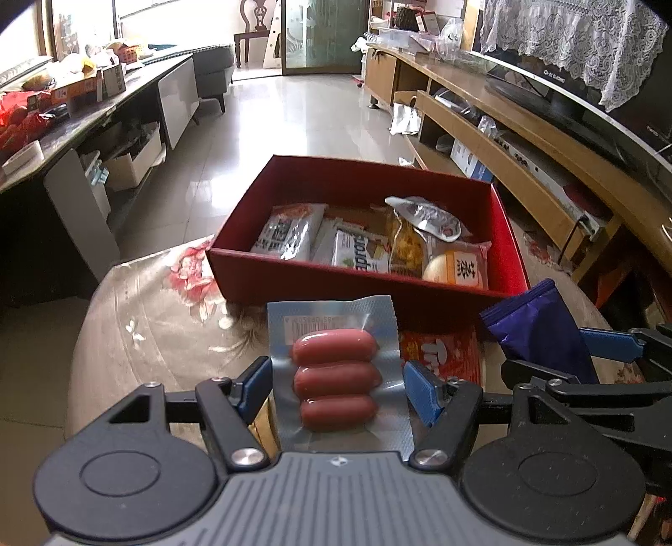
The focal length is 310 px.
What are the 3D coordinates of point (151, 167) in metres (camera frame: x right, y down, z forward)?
(-0.558, -0.371, 0.761)

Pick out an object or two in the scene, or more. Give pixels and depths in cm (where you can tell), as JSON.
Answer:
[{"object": "cluttered counter", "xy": [84, 105]}, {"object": "tiled floor", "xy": [319, 126], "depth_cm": 127.8}, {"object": "sausage pack", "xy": [334, 370], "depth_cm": 14.3}]

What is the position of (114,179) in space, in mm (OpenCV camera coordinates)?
(-602, -303, 641)

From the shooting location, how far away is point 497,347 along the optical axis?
10.79 inches

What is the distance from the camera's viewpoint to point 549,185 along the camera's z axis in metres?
0.433

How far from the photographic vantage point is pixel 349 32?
1.977m

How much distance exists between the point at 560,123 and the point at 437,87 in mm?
423

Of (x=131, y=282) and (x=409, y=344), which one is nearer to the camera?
(x=409, y=344)

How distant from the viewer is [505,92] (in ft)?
1.909

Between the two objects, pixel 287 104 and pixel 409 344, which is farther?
pixel 287 104

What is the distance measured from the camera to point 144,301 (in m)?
0.288

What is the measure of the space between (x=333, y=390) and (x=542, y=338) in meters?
0.122

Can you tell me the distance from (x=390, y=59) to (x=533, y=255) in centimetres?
116.8

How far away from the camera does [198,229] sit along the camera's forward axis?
77.7 centimetres

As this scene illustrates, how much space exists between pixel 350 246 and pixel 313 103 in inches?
62.62

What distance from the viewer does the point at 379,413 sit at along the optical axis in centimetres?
13.9

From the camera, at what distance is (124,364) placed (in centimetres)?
24.2

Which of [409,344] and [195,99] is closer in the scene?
[409,344]
